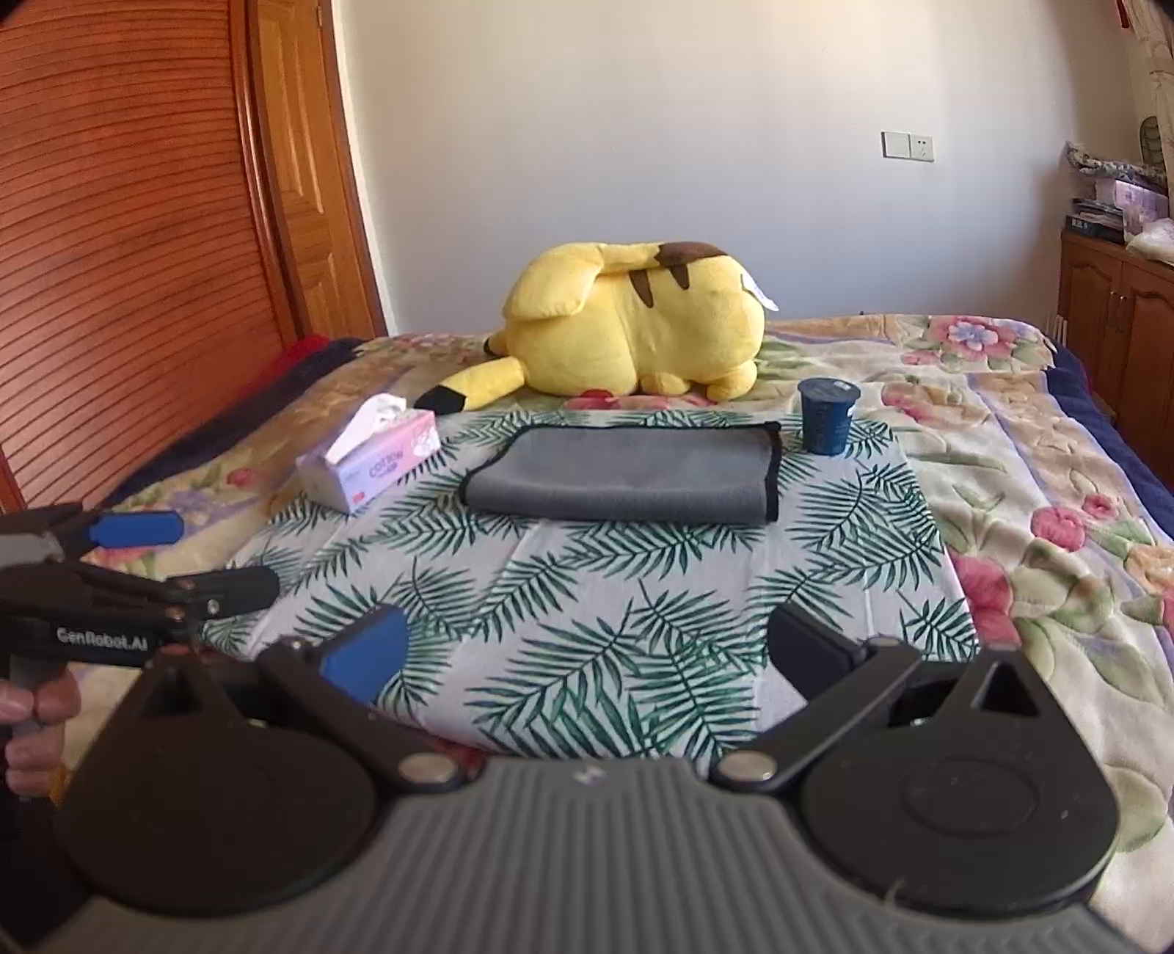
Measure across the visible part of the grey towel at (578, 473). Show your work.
True span: about 27.9 cm
Opposite edges: (469, 473), (776, 473)
Apparent span = 776 - 469 = 307 px
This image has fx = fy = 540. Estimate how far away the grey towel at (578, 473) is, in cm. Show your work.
Distance = focal length * true span / apparent span = 540 * 27.9 / 307 = 49.1 cm
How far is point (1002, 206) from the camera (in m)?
1.110
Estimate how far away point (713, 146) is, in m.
1.326
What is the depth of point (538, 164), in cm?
148.7
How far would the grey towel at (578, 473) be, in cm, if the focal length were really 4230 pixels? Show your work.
Distance = focal length * true span / apparent span = 4230 * 27.9 / 307 = 384.4 cm
